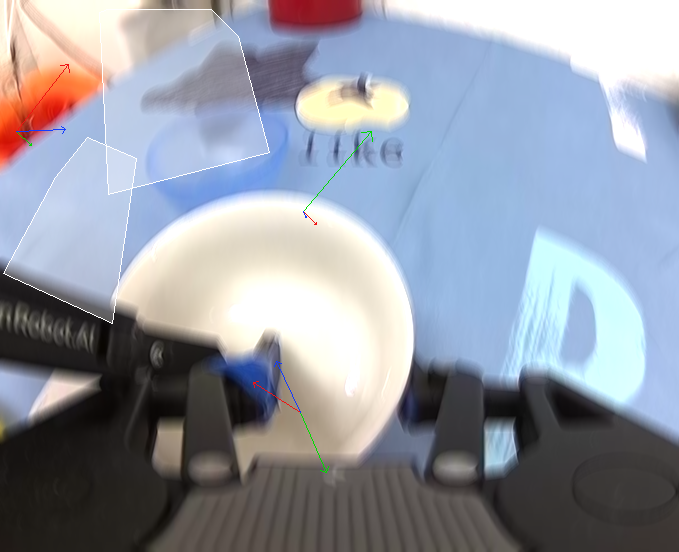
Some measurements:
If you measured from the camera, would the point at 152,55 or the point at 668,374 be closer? The point at 668,374.
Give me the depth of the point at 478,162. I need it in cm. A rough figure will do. 31cm.
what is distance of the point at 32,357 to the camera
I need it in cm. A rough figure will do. 6cm.
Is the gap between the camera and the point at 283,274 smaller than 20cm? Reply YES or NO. YES.
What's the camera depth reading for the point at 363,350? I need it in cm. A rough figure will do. 14cm.
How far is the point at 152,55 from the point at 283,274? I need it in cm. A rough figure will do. 64cm.
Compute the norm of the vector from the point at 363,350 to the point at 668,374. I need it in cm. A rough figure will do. 21cm.
